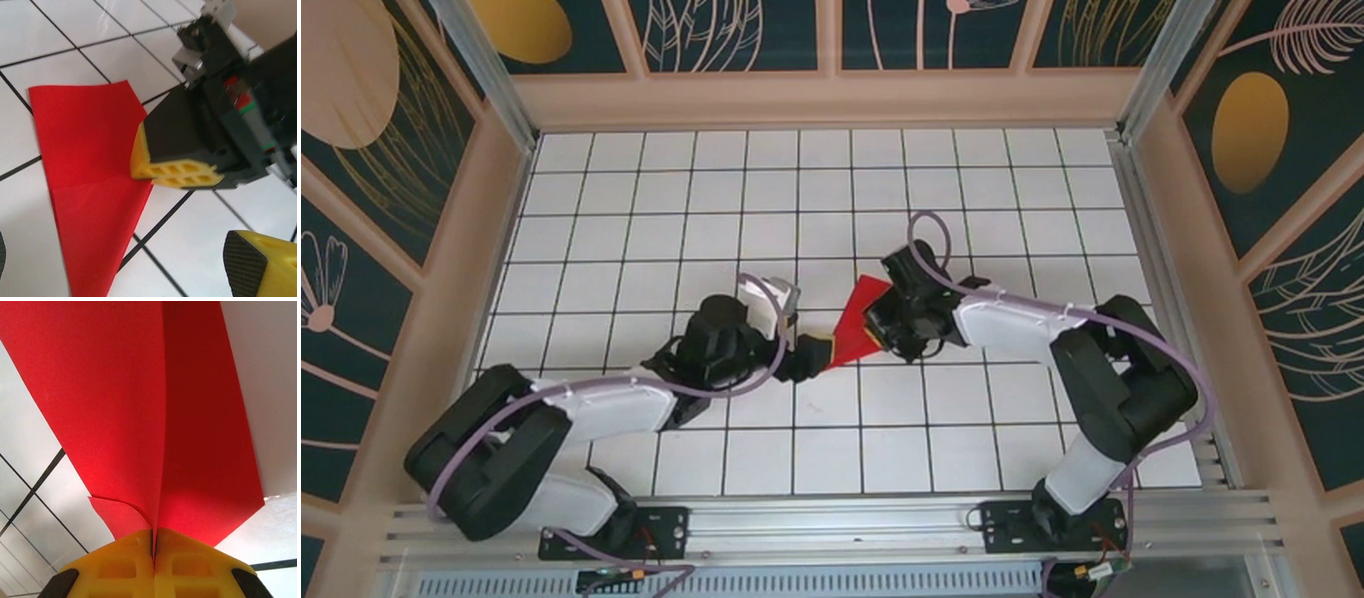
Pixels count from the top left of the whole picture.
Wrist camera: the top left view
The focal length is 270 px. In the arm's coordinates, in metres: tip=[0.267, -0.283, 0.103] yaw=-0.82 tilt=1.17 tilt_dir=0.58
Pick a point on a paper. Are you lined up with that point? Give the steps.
Paper: at (88, 184)
Where the gripper would land if lowered vertically: (56, 290)
Offset right in the picture ≈ 0.014 m
Offset up in the picture ≈ 0.075 m
Picture right, in the arm's axes = (cos(yaw), sin(yaw)) = (cos(-0.82), sin(-0.82)) = (0.682, -0.731)
Picture up, in the arm's axes = (-sin(yaw), cos(yaw)) = (0.731, 0.682)
Move = offset right · picture right + offset up · picture up = 0.014 · (0.682, -0.731) + 0.075 · (0.731, 0.682) = (0.064, 0.041) m
New position = tip + move = (0.267, -0.283) + (0.064, 0.041) = (0.331, -0.242) m
Distance to move = √(0.064² + 0.041²) = 0.076 m
Lined up (within 0.02 m)? 0.076 ≥ 0.02, so no
